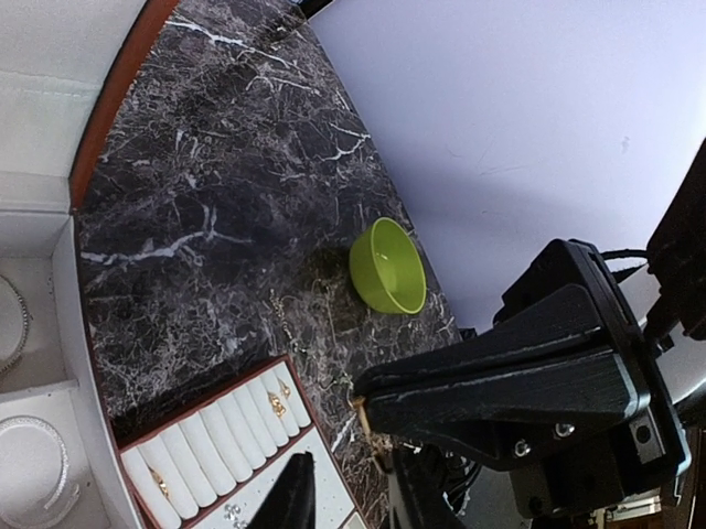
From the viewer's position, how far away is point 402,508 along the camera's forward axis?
0.065 metres

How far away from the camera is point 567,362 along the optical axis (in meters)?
0.095

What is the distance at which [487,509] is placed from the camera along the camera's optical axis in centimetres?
52.5

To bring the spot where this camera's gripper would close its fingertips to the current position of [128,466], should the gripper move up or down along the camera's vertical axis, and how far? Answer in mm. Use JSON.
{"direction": "down", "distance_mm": 55}

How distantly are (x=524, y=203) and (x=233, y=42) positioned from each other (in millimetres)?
515

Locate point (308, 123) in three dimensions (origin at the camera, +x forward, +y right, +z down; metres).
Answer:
(0.465, -0.046, -0.183)

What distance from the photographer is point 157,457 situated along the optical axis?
0.178 meters

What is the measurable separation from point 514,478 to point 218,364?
208mm

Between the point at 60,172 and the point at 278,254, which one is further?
the point at 278,254

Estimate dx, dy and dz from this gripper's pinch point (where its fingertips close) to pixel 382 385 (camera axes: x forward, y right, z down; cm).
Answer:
(0.6, 0.8, -2.2)

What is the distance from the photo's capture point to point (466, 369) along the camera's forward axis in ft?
0.322

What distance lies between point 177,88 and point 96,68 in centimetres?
21.2

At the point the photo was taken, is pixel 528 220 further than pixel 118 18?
Yes

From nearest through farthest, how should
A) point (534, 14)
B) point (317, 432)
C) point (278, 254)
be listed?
point (317, 432), point (278, 254), point (534, 14)

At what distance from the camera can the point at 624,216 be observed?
510mm

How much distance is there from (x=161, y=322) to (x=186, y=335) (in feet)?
0.069

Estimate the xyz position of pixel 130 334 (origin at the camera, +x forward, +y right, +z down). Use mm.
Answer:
(213, -135, 44)

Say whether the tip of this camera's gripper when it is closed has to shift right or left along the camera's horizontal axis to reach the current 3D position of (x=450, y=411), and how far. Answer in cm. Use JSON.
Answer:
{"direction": "right", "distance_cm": 2.6}

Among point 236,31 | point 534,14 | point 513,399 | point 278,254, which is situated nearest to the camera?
point 513,399

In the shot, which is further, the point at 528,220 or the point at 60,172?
the point at 528,220

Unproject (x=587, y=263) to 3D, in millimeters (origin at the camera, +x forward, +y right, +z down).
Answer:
(122, 92, -1)

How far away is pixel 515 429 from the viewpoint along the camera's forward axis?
0.376ft

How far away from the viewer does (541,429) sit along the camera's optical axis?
107 millimetres

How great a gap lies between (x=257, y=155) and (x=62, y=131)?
0.248 metres

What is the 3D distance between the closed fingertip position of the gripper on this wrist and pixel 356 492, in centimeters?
28.0

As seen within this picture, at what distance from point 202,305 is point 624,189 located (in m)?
0.633

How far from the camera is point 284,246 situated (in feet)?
1.172
